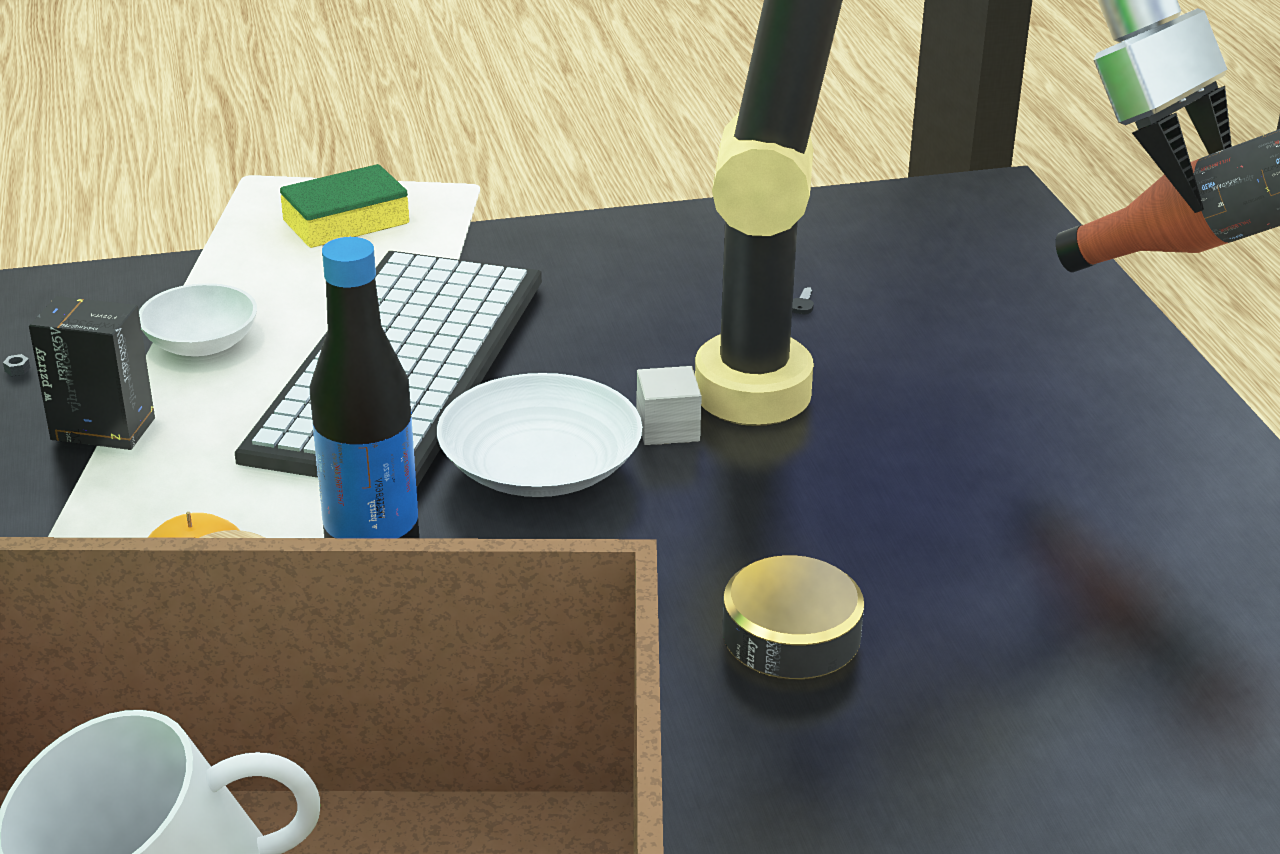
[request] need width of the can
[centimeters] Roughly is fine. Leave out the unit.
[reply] 8
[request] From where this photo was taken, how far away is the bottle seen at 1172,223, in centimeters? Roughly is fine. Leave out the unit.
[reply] 129
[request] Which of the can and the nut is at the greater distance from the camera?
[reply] nut
